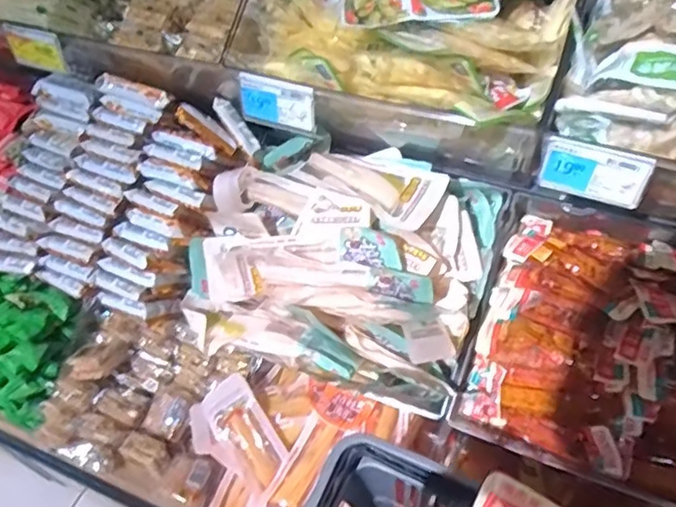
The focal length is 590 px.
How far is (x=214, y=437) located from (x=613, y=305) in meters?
0.510

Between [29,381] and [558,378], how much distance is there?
73.8 cm

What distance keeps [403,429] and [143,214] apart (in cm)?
42.6

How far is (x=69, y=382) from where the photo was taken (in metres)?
0.848

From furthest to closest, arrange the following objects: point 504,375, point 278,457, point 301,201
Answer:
point 278,457
point 301,201
point 504,375

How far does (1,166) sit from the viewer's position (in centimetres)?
77.0

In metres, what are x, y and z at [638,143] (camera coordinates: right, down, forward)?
(0.225, -0.082, 0.438)

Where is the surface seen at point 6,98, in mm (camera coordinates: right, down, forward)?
(-460, -215, 813)

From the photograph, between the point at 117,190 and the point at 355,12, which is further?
the point at 117,190

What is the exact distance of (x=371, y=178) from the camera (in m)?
0.630

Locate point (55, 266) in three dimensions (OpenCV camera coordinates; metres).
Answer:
(-0.332, 0.015, 0.689)

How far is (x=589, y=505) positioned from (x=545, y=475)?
0.171ft

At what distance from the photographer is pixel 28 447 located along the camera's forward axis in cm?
87.0

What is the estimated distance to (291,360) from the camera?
0.609 metres

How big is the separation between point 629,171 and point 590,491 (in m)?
0.387

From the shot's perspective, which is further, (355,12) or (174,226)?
(174,226)

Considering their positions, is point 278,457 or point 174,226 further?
point 278,457

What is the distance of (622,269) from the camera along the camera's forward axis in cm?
58.0

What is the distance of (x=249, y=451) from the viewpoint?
774mm

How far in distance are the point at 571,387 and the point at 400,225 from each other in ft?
0.752

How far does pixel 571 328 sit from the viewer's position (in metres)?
0.578

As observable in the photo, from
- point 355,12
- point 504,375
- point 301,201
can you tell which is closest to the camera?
point 355,12

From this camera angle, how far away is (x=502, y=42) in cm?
45.0
